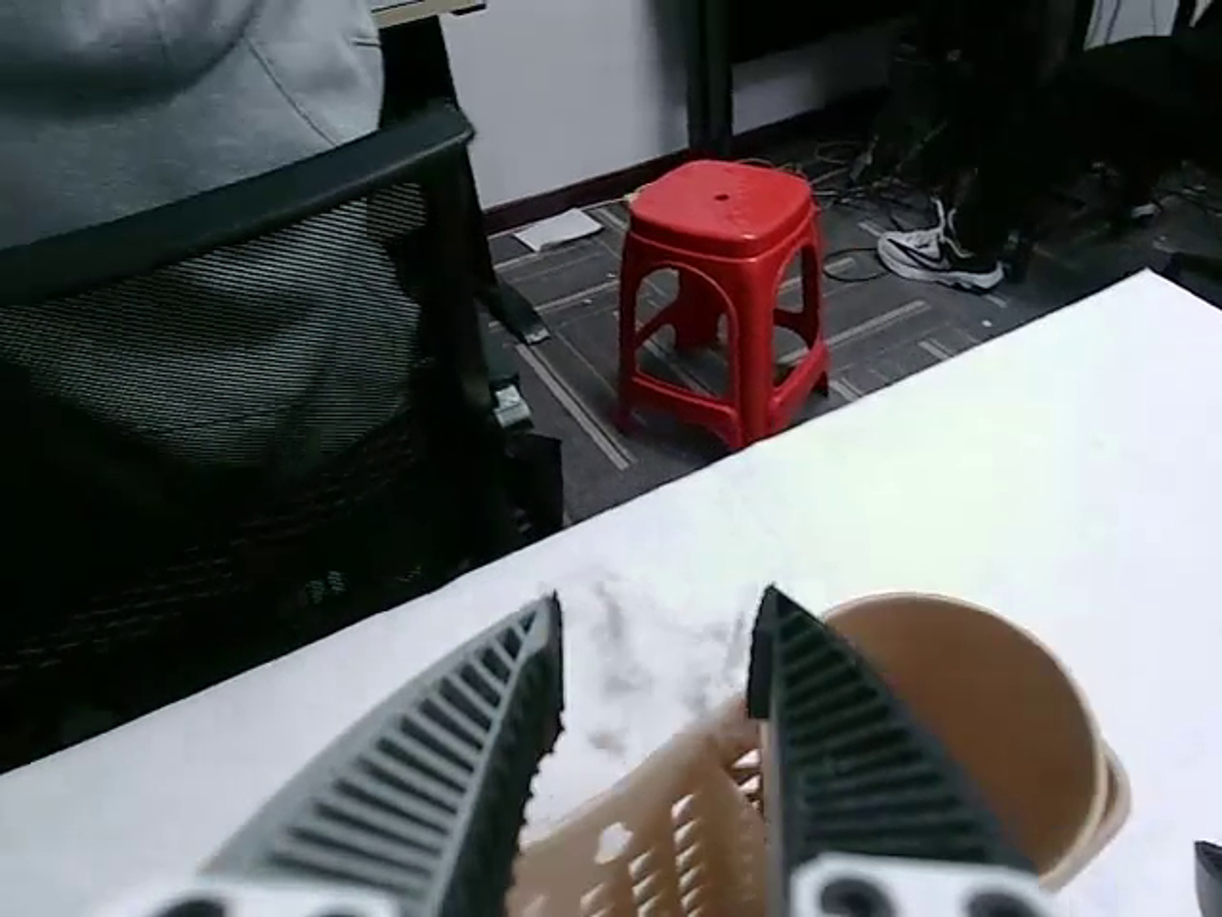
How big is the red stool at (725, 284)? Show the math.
Physical span ~ 46.6 cm
Edges: (719, 438), (731, 161)
Span in the image = sqrt((731 - 719)**2 + (438 - 161)**2) = 277 px
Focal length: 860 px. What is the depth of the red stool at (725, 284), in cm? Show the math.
Distance from the camera = focal length * physical span / span in the image = 860 * 46.6 / 277 = 144.7 cm
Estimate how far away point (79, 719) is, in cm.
69.8
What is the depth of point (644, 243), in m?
1.362
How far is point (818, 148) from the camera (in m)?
2.374
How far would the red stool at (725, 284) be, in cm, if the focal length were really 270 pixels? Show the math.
Distance from the camera = focal length * physical span / span in the image = 270 * 46.6 / 277 = 45.4 cm
